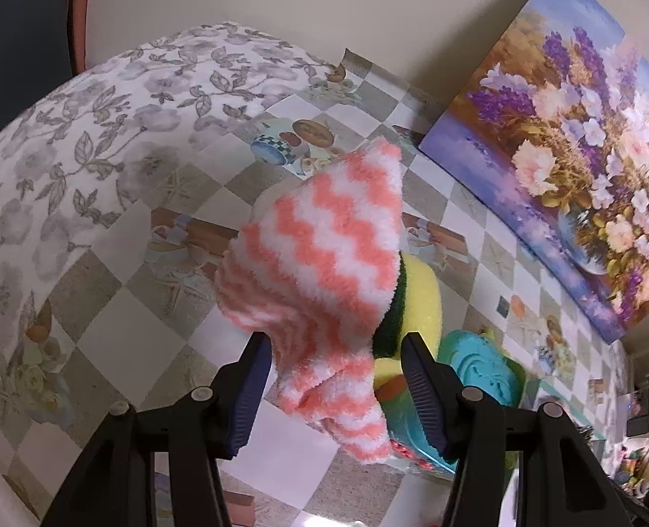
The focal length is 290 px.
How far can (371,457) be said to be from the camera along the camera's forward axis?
4.96 inches

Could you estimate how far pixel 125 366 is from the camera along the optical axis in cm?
15.7

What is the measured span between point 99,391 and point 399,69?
1.850 feet

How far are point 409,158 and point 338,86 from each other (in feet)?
0.551

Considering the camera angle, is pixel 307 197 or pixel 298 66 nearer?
pixel 307 197

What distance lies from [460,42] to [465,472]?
19.87 inches

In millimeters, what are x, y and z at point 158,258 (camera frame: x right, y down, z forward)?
(-129, -4, 199)

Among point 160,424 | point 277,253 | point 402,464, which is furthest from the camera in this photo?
point 402,464

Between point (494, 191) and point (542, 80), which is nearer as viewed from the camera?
point (542, 80)

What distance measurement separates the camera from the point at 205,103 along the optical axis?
28.9cm

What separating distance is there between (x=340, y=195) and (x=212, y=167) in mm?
190

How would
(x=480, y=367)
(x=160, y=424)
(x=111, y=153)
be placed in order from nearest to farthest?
1. (x=160, y=424)
2. (x=480, y=367)
3. (x=111, y=153)

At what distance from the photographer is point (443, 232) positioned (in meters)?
0.315

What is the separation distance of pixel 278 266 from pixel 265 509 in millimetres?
173

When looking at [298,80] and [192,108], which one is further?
[298,80]

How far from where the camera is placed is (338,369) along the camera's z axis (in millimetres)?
115

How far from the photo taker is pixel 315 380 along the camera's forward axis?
0.118 m

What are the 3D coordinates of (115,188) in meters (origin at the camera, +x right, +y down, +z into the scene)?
(-0.192, -0.069, 0.208)

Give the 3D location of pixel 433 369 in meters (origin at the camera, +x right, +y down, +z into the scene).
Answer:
(0.037, 0.036, 0.089)

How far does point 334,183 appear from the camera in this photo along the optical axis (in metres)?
0.114

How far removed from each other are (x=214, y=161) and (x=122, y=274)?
0.138 meters

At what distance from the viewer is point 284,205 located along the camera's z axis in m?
0.113

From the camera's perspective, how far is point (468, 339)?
0.507 ft
